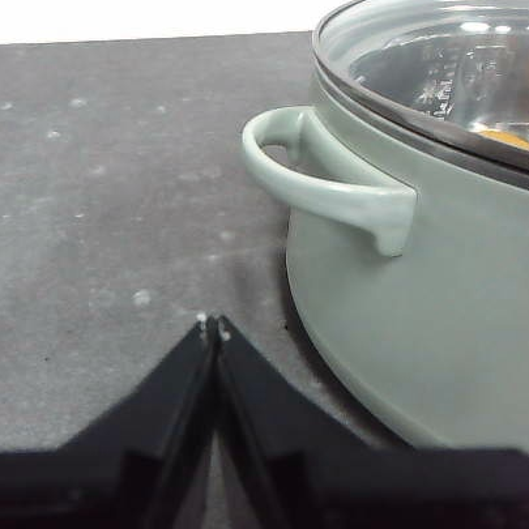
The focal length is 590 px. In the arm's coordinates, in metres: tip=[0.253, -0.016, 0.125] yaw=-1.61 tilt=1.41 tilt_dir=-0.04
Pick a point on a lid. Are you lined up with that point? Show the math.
Lid: at (491, 60)
Where the gripper would land if lowered straight down: below the picture
Gap right in the picture: about 0.151 m
Gap up in the picture: about 0.217 m
Picture right, in the arm's axes = (cos(yaw), sin(yaw)) = (cos(-1.61), sin(-1.61)) = (-0.039, -0.999)
Picture up, in the arm's axes = (-sin(yaw), cos(yaw)) = (0.999, -0.039)
Move = gap right * picture right + gap up * picture up = 0.151 * (-0.039, -0.999) + 0.217 * (0.999, -0.039) = (0.211, -0.159) m
New position = tip + move = (0.253, -0.016) + (0.211, -0.159) = (0.464, -0.175) m
Length of the move = sqrt(0.211^2 + (-0.159)^2) = 0.264 m
Lined up (within 0.02 m)? 0.264 >= 0.02, so no
